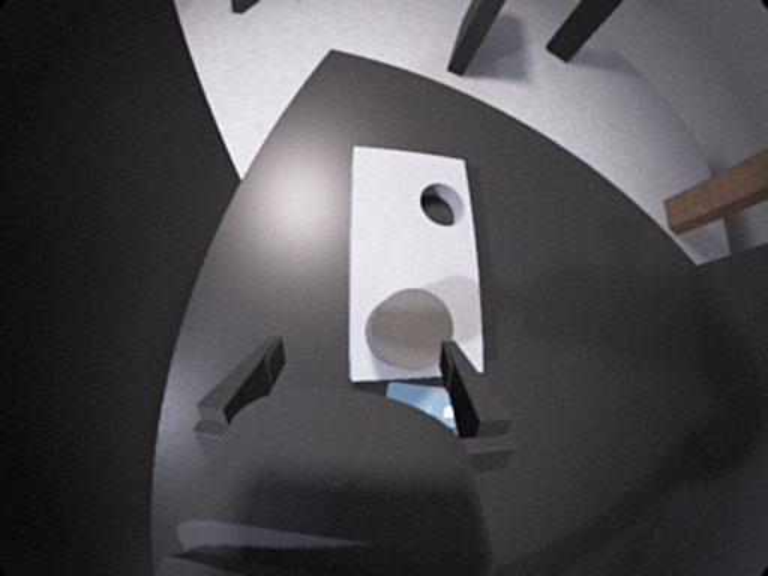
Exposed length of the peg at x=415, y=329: 1.7 inches
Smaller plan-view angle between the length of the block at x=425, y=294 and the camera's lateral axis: 89 deg
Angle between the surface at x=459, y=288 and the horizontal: 0 deg
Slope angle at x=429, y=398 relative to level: 0 deg
